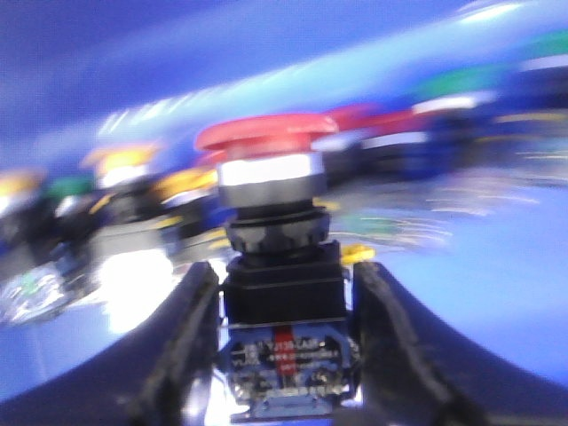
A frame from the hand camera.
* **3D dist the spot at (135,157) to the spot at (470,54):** 20.9 centimetres
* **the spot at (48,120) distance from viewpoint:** 30.9 centimetres
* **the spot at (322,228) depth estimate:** 11.1 centimetres
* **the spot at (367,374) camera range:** 10.2 centimetres
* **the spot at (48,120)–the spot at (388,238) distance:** 24.6 centimetres
